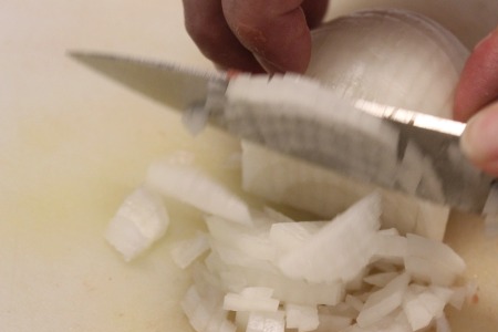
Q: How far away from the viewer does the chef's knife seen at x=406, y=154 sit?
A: Maybe 0.306m.
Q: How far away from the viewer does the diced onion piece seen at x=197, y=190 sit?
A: Maybe 0.346m.
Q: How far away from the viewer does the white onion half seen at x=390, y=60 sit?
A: Maybe 0.340m.
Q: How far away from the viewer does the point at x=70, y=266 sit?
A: Maybe 0.344m.
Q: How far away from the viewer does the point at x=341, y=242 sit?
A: Maybe 0.323m.
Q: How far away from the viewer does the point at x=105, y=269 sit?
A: Maybe 0.345m.
